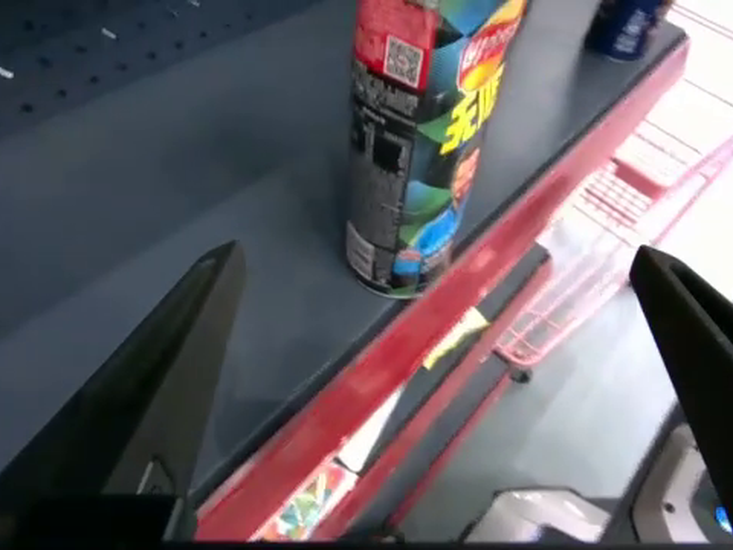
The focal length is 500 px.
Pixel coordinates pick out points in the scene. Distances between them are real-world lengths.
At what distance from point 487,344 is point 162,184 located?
0.58m

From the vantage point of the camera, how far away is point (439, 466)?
3.630ft

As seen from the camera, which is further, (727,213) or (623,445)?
(727,213)

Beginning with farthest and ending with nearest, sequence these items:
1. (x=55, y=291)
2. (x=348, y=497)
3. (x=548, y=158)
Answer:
(x=348, y=497)
(x=548, y=158)
(x=55, y=291)

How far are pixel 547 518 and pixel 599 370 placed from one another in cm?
54.4

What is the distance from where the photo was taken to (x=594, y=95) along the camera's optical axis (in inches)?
17.30

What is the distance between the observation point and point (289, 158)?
37.0 cm

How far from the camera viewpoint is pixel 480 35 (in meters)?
0.19

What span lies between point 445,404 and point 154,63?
566 millimetres

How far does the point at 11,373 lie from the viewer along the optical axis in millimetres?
268

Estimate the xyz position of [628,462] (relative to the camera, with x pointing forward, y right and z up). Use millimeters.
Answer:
(1219, 667, -477)

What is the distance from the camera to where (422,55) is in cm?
18.9

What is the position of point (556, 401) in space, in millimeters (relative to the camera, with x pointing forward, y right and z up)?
(1282, 502, -333)

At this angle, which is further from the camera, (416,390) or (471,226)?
(416,390)

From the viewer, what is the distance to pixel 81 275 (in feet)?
1.00

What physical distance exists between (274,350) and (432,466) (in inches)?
35.61

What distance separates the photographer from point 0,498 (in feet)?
0.22

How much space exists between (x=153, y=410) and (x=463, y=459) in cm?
119.7

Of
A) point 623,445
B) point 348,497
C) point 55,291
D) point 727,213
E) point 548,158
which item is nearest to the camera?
point 55,291

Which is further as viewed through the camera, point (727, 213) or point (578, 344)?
point (727, 213)

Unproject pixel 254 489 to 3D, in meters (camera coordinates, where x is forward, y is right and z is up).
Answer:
(0.243, -0.053, -0.103)

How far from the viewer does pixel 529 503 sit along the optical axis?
948 millimetres

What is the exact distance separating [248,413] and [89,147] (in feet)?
0.77
